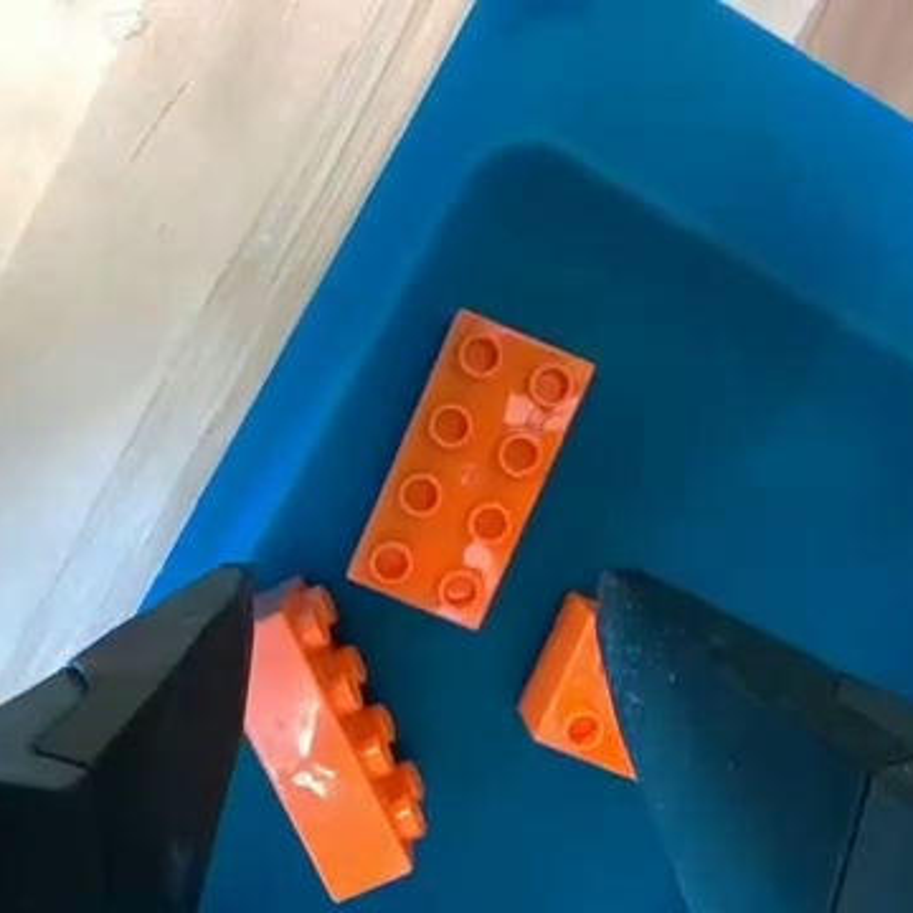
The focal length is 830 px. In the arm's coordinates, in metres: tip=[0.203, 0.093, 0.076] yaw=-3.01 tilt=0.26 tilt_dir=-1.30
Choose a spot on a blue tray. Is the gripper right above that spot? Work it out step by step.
Blue tray: pixel (871, 445)
Spot straight below the gripper: (425, 524)
Gap right in the picture ≈ 0.107 m
Gap up in the picture ≈ 0.015 m
Picture right, in the arm's axes = (cos(yaw), sin(yaw)) = (cos(-3.01), sin(-3.01)) = (-0.991, -0.131)
Picture up, in the arm's axes = (-sin(yaw), cos(yaw)) = (0.131, -0.991)
Move = gap right × picture right + gap up × picture up = 0.107 × (-0.991, -0.131) + 0.015 × (0.131, -0.991) = (-0.104, -0.029) m
Goal = tip + move = (0.203, 0.093) + (-0.104, -0.029) = (0.099, 0.064) m
Length of the move = √((-0.104)² + (-0.029)²) = 0.108 m
Lined up (within 0.02 m)? 0.108 ≥ 0.02, so no
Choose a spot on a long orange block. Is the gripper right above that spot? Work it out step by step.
Long orange block: pixel (498, 404)
Spot straight below the gripper: (425, 524)
Gap right in the picture ≈ 0.015 m
Gap up in the picture ≈ 0.025 m
Picture right, in the arm's axes = (cos(yaw), sin(yaw)) = (cos(-3.01), sin(-3.01)) = (-0.991, -0.131)
Picture up, in the arm's axes = (-sin(yaw), cos(yaw)) = (0.131, -0.991)
Move = gap right × picture right + gap up × picture up = 0.015 × (-0.991, -0.131) + 0.025 × (0.131, -0.991) = (-0.012, -0.027) m
Goal = tip + move = (0.203, 0.093) + (-0.012, -0.027) = (0.191, 0.066) m
Length of the move = √((-0.012)² + (-0.027)²) = 0.030 m
Lined up (within 0.02 m)? 0.030 ≥ 0.02, so no
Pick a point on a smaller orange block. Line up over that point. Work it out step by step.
Smaller orange block: pixel (566, 708)
Spot straight below the gripper: (425, 524)
Gap right in the picture ≈ 0.032 m
Gap up in the picture ≈ -0.042 m
Picture right, in the arm's axes = (cos(yaw), sin(yaw)) = (cos(-3.01), sin(-3.01)) = (-0.991, -0.131)
Picture up, in the arm's axes = (-sin(yaw), cos(yaw)) = (0.131, -0.991)
Move = gap right × picture right + gap up × picture up = 0.032 × (-0.991, -0.131) + (-0.042) × (0.131, -0.991) = (-0.037, 0.037) m
Goal = tip + move = (0.203, 0.093) + (-0.037, 0.037) = (0.166, 0.130) m
Length of the move = √((-0.037)² + 0.037²) = 0.052 m
Lined up before the move (within 0.02 m)? 0.052 ≥ 0.02, so no
